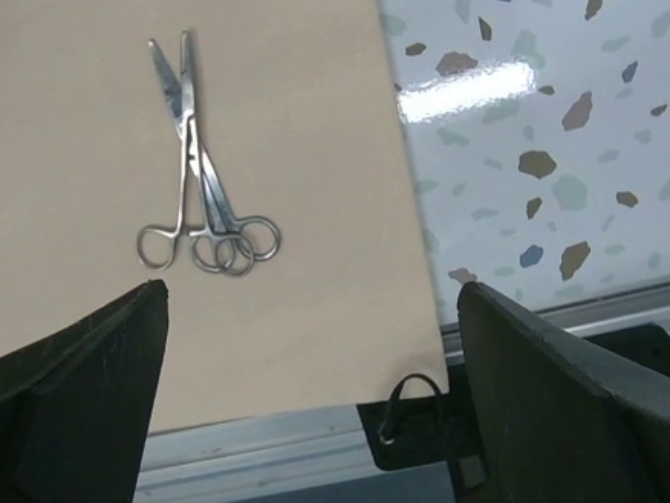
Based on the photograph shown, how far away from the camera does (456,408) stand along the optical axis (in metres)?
0.394

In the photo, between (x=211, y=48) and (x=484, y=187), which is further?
(x=484, y=187)

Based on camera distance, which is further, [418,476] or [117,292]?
[418,476]

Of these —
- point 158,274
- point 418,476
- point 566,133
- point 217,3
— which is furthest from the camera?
point 418,476

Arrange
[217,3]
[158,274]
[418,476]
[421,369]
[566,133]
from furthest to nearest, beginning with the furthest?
[418,476] → [421,369] → [158,274] → [566,133] → [217,3]

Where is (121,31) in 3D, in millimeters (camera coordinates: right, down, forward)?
(-110, -113, 301)

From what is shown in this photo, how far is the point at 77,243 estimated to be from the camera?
1.164 feet

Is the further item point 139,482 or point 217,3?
point 139,482

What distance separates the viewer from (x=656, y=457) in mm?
65

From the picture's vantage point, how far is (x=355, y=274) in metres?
0.363

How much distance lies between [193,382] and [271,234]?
120 mm

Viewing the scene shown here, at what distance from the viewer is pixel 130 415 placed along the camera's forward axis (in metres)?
0.120

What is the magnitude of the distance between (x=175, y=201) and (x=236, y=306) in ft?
0.250

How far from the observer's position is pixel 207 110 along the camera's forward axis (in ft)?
1.049

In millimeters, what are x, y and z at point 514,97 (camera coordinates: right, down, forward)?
(96, -83, 321)

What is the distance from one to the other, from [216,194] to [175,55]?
0.258 ft

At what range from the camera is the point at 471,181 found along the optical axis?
1.120 ft

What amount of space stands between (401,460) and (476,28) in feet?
0.923

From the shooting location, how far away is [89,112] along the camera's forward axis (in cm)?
32.0

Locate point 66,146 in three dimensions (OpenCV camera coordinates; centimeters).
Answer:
(-15.0, -5.9, 32.8)

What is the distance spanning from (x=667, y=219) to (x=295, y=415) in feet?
0.862

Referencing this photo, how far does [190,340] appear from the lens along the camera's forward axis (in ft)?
1.259

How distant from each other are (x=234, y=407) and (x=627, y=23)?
325 mm
